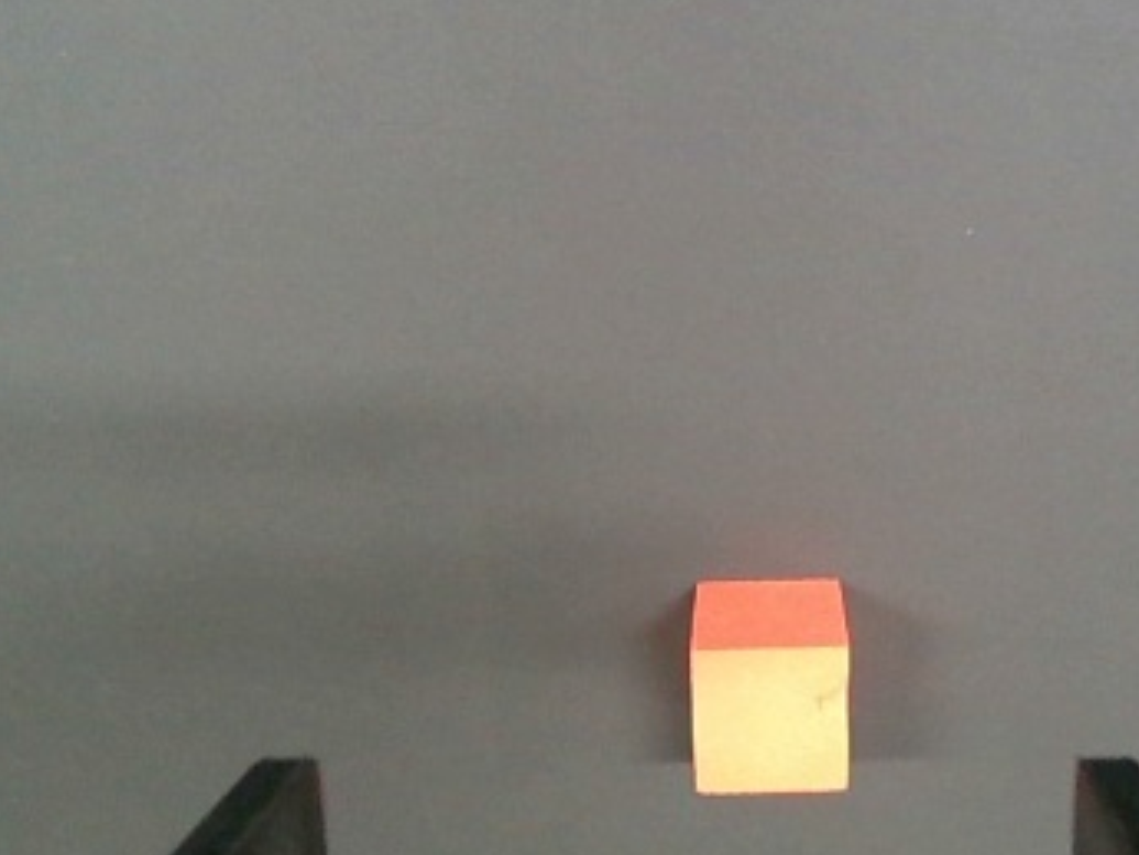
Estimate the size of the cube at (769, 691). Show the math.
True size ≈ 8.2 cm
Edge pixels: (769, 582), (769, 790)
Apparent size = 790 - 582 = 208 px
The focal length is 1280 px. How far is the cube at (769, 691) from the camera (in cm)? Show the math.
Depth = focal length * true size / apparent size = 1280 * 8.2 / 208 = 50.5 cm
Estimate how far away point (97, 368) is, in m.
0.515
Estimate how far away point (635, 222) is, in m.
0.502
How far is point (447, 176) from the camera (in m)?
0.497
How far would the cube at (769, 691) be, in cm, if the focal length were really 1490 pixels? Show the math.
Depth = focal length * true size / apparent size = 1490 * 8.2 / 208 = 58.7 cm
